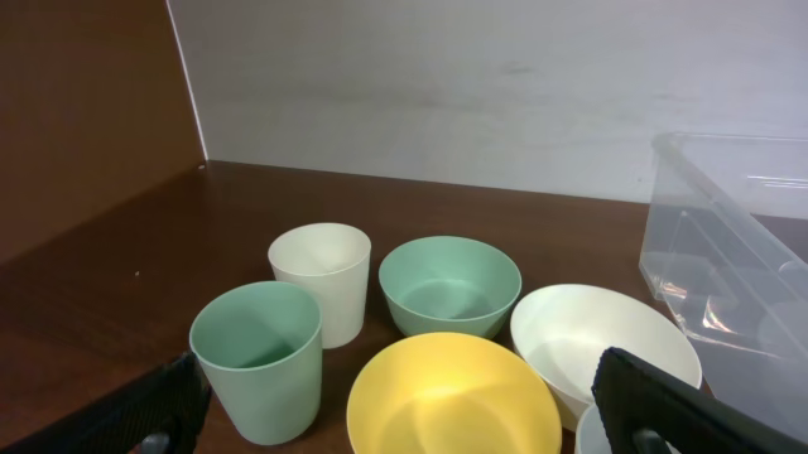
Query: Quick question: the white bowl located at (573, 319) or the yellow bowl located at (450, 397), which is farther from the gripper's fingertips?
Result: white bowl
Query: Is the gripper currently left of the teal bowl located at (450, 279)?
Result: Yes.
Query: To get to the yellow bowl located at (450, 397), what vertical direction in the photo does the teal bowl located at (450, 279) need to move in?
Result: down
